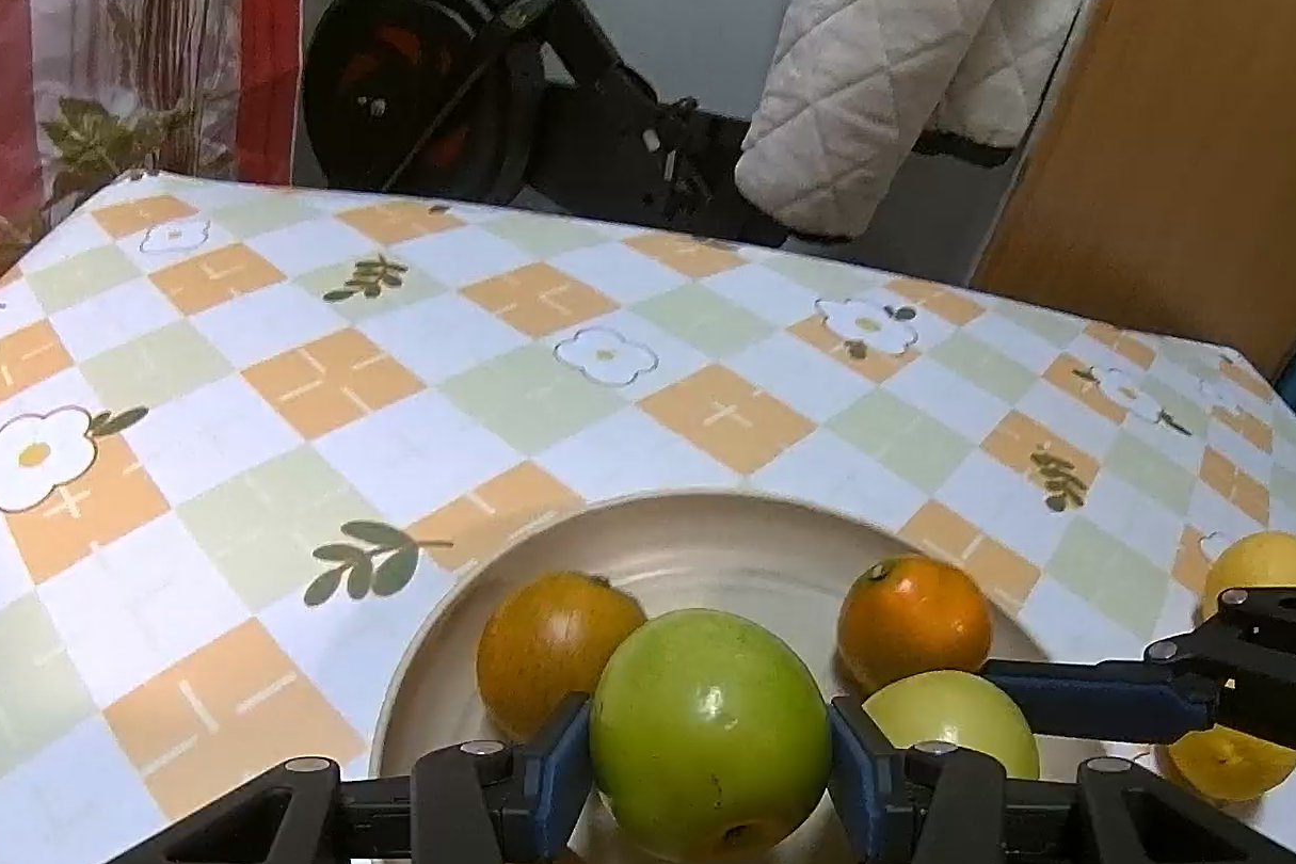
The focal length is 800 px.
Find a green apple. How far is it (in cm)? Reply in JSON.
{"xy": [714, 720], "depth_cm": 13.0}
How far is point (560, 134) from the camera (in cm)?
105.7
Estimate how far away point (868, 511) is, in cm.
30.1
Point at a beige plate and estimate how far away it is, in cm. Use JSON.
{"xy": [682, 528], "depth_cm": 23.8}
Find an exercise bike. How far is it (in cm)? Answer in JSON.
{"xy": [468, 69], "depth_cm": 96.8}
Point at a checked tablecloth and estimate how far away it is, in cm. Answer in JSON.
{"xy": [298, 443], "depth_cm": 25.2}
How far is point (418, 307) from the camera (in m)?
0.328
